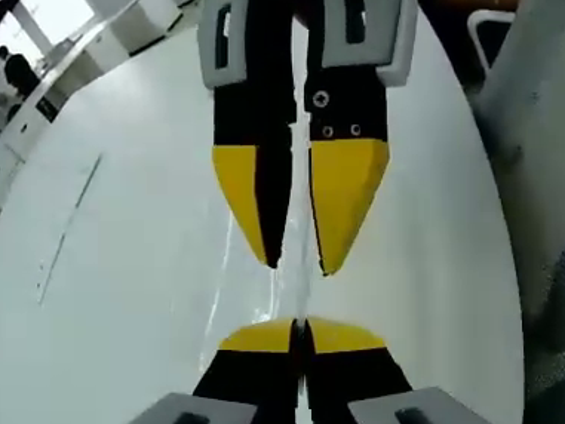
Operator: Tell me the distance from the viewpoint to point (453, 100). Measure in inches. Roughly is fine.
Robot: about 10 inches
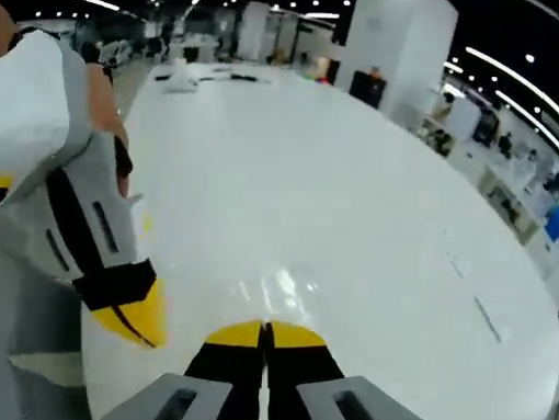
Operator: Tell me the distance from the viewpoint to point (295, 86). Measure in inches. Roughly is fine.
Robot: about 34 inches
